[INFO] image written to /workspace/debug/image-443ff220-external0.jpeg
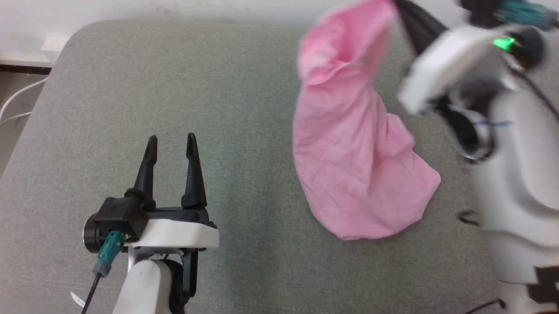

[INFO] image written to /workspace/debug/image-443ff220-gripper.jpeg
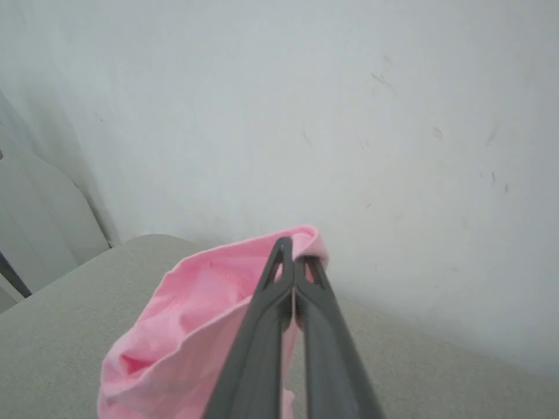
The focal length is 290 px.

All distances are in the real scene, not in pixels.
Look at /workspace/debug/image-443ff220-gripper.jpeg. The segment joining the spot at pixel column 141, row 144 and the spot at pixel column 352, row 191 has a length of 523mm.
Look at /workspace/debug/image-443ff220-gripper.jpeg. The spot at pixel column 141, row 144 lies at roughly 701mm from the camera.
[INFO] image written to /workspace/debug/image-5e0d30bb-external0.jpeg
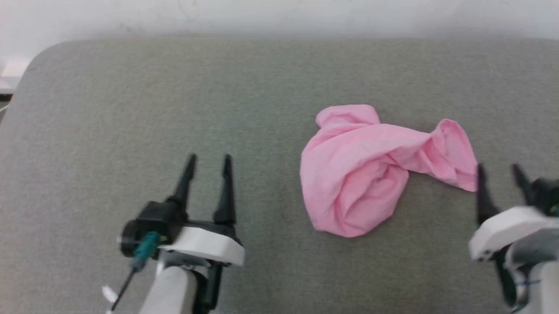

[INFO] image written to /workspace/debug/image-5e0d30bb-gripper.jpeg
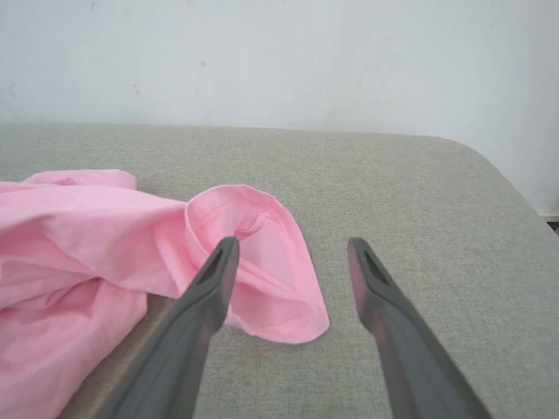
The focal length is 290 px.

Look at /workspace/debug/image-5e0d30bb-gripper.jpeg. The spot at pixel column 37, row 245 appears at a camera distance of 154mm.
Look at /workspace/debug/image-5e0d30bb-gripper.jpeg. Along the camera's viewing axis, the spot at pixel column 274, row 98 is 523mm out.
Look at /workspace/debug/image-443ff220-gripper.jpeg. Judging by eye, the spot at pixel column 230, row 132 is 541mm from the camera.
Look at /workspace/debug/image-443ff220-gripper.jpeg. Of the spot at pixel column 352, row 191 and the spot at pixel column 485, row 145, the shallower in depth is the spot at pixel column 485, row 145.
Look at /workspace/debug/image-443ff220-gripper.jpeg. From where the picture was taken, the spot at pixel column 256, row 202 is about 598mm away.
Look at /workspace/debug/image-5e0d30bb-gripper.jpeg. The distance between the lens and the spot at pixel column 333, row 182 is 313mm.
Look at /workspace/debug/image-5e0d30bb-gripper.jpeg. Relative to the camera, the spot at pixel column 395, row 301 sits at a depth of 77mm.
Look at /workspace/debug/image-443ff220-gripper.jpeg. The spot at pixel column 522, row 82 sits 294mm from the camera.
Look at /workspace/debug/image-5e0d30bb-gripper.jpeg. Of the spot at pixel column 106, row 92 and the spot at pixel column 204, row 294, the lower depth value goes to the spot at pixel column 204, row 294.
